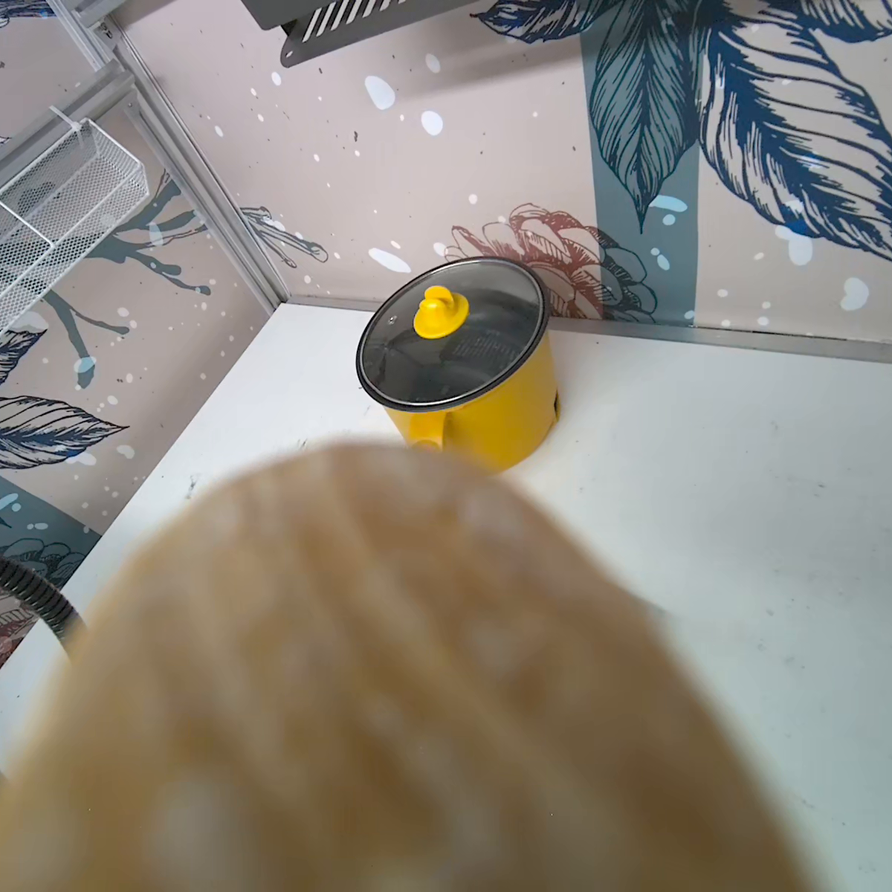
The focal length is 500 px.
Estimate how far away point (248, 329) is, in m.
0.882
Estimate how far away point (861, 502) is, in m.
0.349
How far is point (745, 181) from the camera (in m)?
0.396
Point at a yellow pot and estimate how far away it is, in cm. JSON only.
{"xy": [456, 354], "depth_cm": 41.1}
